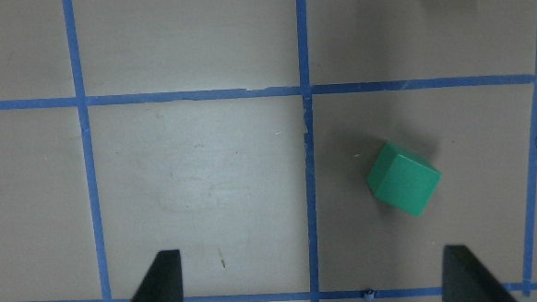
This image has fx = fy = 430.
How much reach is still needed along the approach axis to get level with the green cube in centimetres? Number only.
25
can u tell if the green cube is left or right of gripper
right
